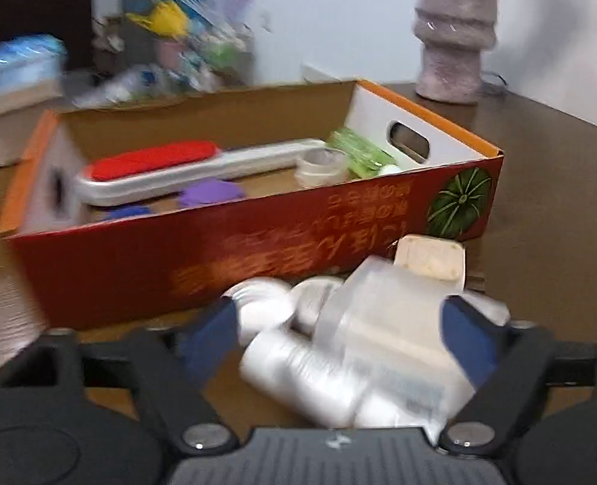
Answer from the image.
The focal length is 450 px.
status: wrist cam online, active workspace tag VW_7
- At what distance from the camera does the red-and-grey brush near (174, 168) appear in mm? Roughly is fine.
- around 372 mm
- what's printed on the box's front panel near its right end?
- a round green vegetable picture
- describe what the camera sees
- A gripper is in front of a white bottle and a frosted container on a brown table, with an open cardboard box of assorted items behind them.
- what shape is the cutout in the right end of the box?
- a rounded oval slot
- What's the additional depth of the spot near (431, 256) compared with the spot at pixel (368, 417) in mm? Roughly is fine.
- around 79 mm
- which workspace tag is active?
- The active workspace tag is VW_7.
